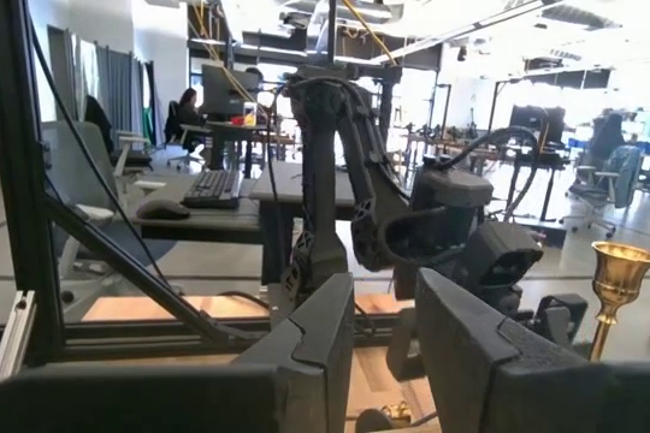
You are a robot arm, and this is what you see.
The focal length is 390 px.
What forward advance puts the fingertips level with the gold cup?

Roughly 0.096 metres ahead of the tips.

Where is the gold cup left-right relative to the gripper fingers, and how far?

0.141 metres right or so.

